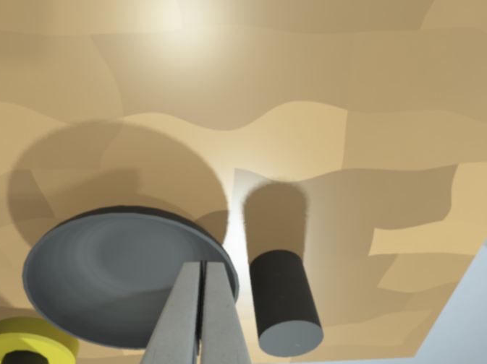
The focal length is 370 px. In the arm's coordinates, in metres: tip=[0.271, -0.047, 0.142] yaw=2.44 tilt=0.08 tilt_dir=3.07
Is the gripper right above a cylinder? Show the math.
Cylinder: at (284, 305)
Where the gripper would land: (202, 125)
Gap right in the image ≈ 0.054 m
Gap up in the image ≈ -0.119 m
Image right, in the arm's axes = (cos(yaw), sin(yaw)) = (cos(2.44), sin(2.44)) = (-0.764, 0.645)
Image up, in the arm's axes = (-sin(yaw), cos(yaw)) = (-0.645, -0.764)
Move = gap right × image right + gap up × image up = 0.054 × (-0.764, 0.645) + (-0.119) × (-0.645, -0.764) = (0.035, 0.126) m
New position = tip + move = (0.271, -0.047) + (0.035, 0.126) = (0.306, 0.079) m
Distance to move = √(0.035² + 0.126²) = 0.131 m
Lined up (within 0.02 m)? 0.131 ≥ 0.02, so no
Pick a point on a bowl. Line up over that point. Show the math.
Bowl: at (116, 271)
Where the gripper would land: (202, 125)
Gap right in the image ≈ -0.080 m
Gap up in the image ≈ -0.133 m
Image right, in the arm's axes = (cos(yaw), sin(yaw)) = (cos(2.44), sin(2.44)) = (-0.764, 0.645)
Image up, in the arm's axes = (-sin(yaw), cos(yaw)) = (-0.645, -0.764)
Move = gap right × image right + gap up × image up = -0.080 × (-0.764, 0.645) + (-0.133) × (-0.645, -0.764) = (0.147, 0.050) m
New position = tip + move = (0.271, -0.047) + (0.147, 0.050) = (0.418, 0.003) m
Distance to move = √(0.147² + 0.050²) = 0.155 m
Lined up already (within 0.02 m)? 0.155 ≥ 0.02, so no
